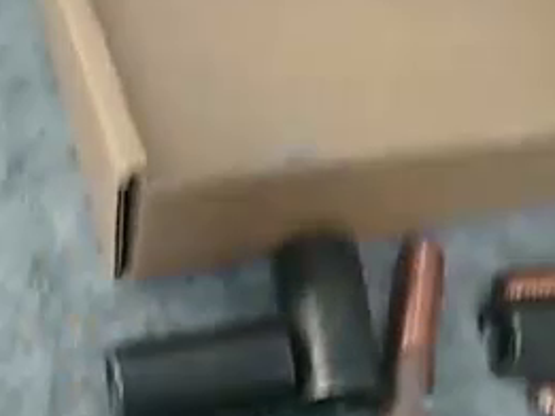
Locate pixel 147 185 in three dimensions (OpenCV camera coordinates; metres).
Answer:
(-0.024, -0.004, 0.178)

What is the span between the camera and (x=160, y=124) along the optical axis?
0.24 m

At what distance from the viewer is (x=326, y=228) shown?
0.21 meters

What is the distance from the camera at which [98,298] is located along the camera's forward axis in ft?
0.66

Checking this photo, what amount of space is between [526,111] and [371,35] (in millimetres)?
44

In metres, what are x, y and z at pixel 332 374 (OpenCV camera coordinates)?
(0.011, 0.033, 0.188)

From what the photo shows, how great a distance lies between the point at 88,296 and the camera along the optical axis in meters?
0.20

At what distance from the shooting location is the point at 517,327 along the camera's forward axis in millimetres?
201

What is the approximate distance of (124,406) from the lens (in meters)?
0.18

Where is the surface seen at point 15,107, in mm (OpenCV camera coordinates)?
(-62, -24, 227)

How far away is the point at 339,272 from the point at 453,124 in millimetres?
68

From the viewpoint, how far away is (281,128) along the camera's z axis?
24.1 centimetres

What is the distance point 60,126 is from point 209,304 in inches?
2.27

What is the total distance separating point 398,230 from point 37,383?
0.291ft

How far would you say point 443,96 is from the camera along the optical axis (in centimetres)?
25.3

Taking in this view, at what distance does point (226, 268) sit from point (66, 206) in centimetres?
3.8

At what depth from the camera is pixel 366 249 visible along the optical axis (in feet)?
0.73

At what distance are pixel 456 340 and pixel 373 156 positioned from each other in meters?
0.05
